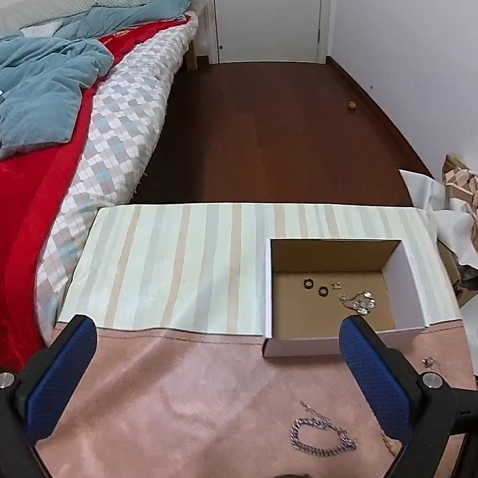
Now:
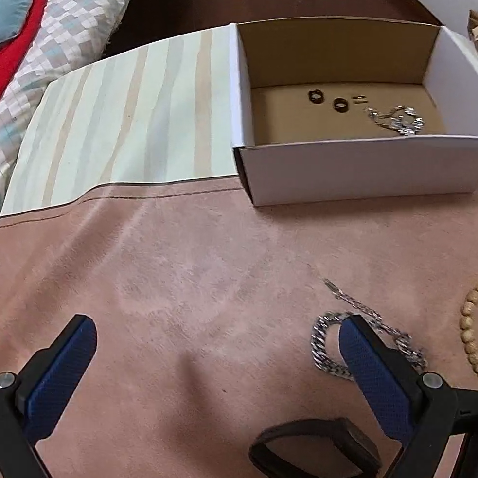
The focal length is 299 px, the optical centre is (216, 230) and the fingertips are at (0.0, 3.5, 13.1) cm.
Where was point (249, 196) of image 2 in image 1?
[262, 352]
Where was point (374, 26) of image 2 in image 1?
[356, 244]
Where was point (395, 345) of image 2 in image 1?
[338, 436]
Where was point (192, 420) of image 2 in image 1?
[217, 476]
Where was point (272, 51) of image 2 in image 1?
[287, 255]
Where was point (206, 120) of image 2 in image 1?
[235, 292]
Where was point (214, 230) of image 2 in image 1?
[237, 368]
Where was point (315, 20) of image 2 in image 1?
[320, 241]
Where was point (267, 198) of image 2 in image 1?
[272, 354]
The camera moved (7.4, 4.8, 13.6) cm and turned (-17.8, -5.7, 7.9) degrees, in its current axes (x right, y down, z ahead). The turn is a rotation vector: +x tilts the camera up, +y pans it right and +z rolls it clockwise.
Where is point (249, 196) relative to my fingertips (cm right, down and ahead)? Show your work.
Same point in image 1: (262, 352)
Lens distortion: too large to triangulate
Depth ≈ 19.4 cm
Right of the camera = (x - centre x) × depth / focal length = (249 - 216) × 19.4 / 299 = 2.1 cm
Down from the camera = (y - centre y) × depth / focal length = (196 - 230) × 19.4 / 299 = -2.2 cm
From the fingertips = (right, down, depth) - fingertips = (2.1, -2.2, 19.4) - (0.0, 3.5, 13.1) = (2.1, -5.7, 6.3) cm
Between the fingers? no
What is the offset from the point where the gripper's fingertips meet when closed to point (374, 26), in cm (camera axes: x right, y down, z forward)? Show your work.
Same point in image 1: (356, 244)
Lens distortion: too large to triangulate
Depth ≈ 16.6 cm
Right of the camera ≈ 12.1 cm
Down from the camera ≈ -15.7 cm
From the fingertips = (right, down, depth) - fingertips = (12.1, -15.7, 16.6) - (0.0, 3.5, 13.1) = (12.1, -19.2, 3.5) cm
Between the fingers? no
